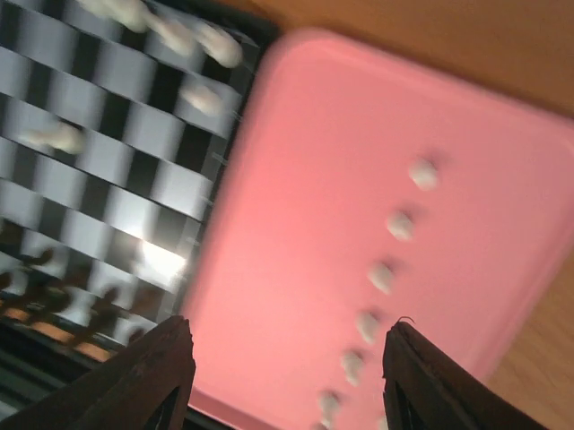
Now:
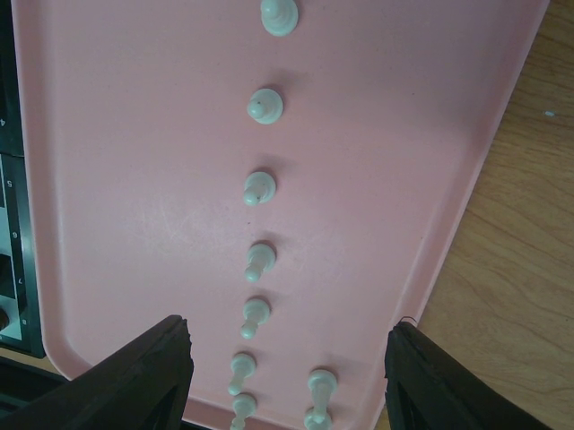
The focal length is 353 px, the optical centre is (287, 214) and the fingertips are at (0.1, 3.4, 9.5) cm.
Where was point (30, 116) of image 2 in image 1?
[223, 203]
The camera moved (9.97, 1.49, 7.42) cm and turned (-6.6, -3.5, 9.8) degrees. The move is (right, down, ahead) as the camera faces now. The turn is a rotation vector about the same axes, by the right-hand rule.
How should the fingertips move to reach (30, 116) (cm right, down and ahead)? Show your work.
In image 1: (223, 203)
Lens distortion: small
Without the rotation = (223, 203) rotated by (6.6, 3.5, -9.8) degrees = (240, 172)
Parallax in x = 240 - 30 = 210 px
Pixels from centre = 240 - 287 = -47 px
Depth = (focal length × move right - pixels from centre × move ahead) / parallax = (353 × 9.97 - (-47) × 7.42) / 210 = (3519.41 - (-348.74)) / 210 = 3868.15 / 210 = 18.4 cm
Right of the camera ≈ -13.6 cm
Down from the camera ≈ -5.2 cm
Offset = (right, down, depth) - fingertips = (-13.6, -5.2, 18.4) - (0.1, 3.4, 9.5) = (-13.7, -8.6, 8.9) cm
Is that point where the fingertips would close? no
